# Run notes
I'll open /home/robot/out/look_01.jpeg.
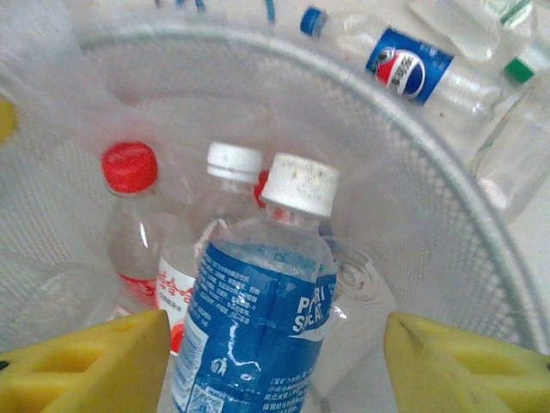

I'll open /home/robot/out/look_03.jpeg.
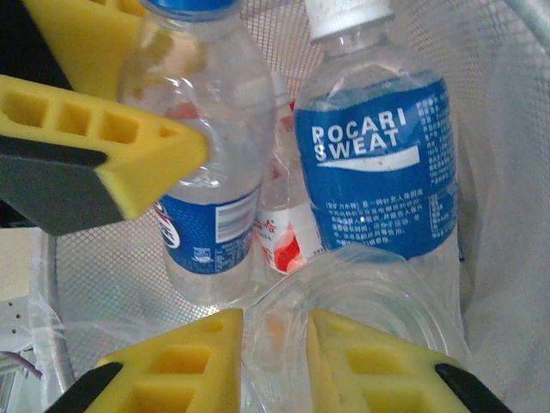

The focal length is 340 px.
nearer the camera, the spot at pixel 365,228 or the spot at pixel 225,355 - The spot at pixel 225,355
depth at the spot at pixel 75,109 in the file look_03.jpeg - 94 mm
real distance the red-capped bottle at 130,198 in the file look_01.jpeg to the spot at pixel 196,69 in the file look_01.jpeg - 94 mm
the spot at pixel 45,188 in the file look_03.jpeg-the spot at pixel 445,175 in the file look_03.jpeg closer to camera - The spot at pixel 45,188 in the file look_03.jpeg
